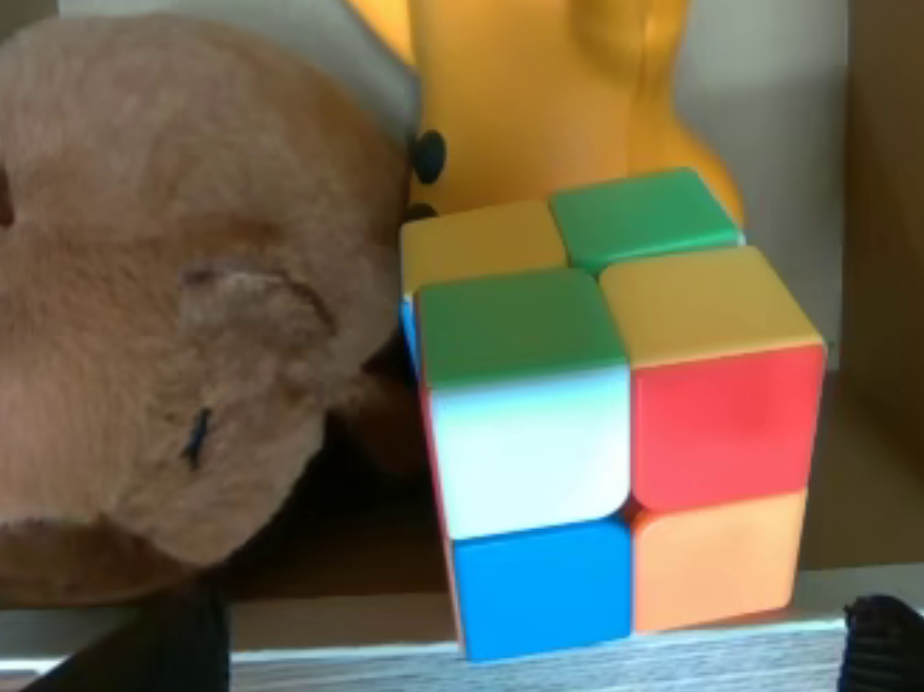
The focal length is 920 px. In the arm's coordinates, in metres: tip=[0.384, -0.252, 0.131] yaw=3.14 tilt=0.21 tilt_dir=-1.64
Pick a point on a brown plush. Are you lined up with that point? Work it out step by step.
Brown plush: pixel (128, 329)
Where the gripper would land: (533, 525)
Offset right in the image ≈ -0.056 m
Offset up in the image ≈ 0.022 m
Image right, in the arm's axes = (cos(yaw), sin(yaw)) = (cos(3.14), sin(3.14)) = (-1.000, 0.002)
Image up, in the arm's axes = (-sin(yaw), cos(yaw)) = (-0.002, -1.000)
Move = offset right · image right + offset up · image up = -0.056 · (-1.000, 0.002) + 0.022 · (-0.002, -1.000) = (0.056, -0.022) m
Goal = tip + move = (0.384, -0.252) + (0.056, -0.022) = (0.440, -0.274) m
Distance to move = √(0.056² + (-0.022)²) = 0.060 m
Lined up (within 0.02 m)? 0.060 ≥ 0.02, so no
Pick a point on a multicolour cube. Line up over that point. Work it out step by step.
Multicolour cube: pixel (611, 334)
Where the gripper would land: (533, 525)
Offset right in the image ≈ 0.009 m
Offset up in the image ≈ 0.025 m
Image right, in the arm's axes = (cos(yaw), sin(yaw)) = (cos(3.14), sin(3.14)) = (-1.000, 0.002)
Image up, in the arm's axes = (-sin(yaw), cos(yaw)) = (-0.002, -1.000)
Move = offset right · image right + offset up · image up = 0.009 · (-1.000, 0.002) + 0.025 · (-0.002, -1.000) = (-0.009, -0.025) m
Goal = tip + move = (0.384, -0.252) + (-0.009, -0.025) = (0.375, -0.277) m
Distance to move = √((-0.009)² + (-0.025)²) = 0.027 m
Lined up before moving (within 0.02 m)? 0.027 ≥ 0.02, so no
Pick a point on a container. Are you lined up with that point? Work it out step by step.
Container: pixel (908, 49)
Where the gripper would land: (533, 525)
Offset right in the image ≈ 0.073 m
Offset up in the image ≈ 0.061 m
Image right, in the arm's axes = (cos(yaw), sin(yaw)) = (cos(3.14), sin(3.14)) = (-1.000, 0.002)
Image up, in the arm's axes = (-sin(yaw), cos(yaw)) = (-0.002, -1.000)
Move = offset right · image right + offset up · image up = 0.073 · (-1.000, 0.002) + 0.061 · (-0.002, -1.000) = (-0.073, -0.061) m
Goal = tip + move = (0.384, -0.252) + (-0.073, -0.061) = (0.311, -0.313) m
Distance to move = √((-0.073)² + (-0.061)²) = 0.095 m
Lined up (within 0.02 m)? 0.095 ≥ 0.02, so no
